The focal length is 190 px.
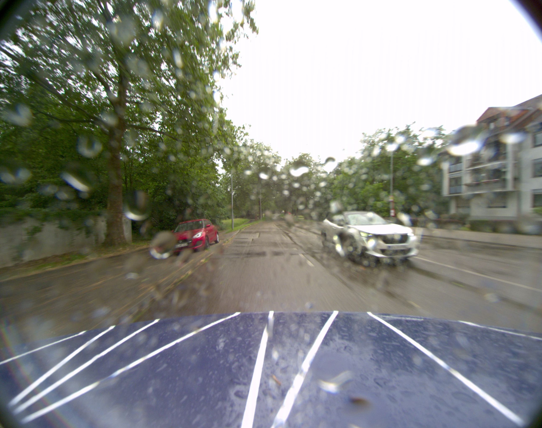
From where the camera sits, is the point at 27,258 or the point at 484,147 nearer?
the point at 27,258

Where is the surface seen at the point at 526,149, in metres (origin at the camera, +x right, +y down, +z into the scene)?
(23.44, -6.13, 17.55)

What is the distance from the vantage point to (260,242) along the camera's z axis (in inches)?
442

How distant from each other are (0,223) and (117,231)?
12.5 feet

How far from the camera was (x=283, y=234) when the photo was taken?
14.4m

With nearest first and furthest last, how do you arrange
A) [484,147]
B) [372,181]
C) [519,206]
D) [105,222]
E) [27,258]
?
[27,258] → [105,222] → [519,206] → [484,147] → [372,181]

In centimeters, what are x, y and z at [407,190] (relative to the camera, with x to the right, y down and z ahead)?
(2152, -409, 3034)

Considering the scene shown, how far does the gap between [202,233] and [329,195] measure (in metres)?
36.7

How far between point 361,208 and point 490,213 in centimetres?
1365

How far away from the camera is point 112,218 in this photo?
10.1 m

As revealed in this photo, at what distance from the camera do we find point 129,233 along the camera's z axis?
13342 millimetres

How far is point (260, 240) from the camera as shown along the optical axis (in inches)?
477

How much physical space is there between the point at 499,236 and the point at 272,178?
38.7 m

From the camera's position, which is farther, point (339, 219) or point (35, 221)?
point (35, 221)

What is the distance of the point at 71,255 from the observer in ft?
30.2

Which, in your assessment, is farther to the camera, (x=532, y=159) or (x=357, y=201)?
(x=357, y=201)

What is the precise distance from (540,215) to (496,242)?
11208 millimetres

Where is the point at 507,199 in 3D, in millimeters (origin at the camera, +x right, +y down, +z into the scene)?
(23484, -1622, 19004)

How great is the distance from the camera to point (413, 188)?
33129mm

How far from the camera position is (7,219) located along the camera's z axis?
22.7ft

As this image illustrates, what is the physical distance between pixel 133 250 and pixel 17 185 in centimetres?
1968

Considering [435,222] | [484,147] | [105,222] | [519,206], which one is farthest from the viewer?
[484,147]

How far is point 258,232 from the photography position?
1749 centimetres
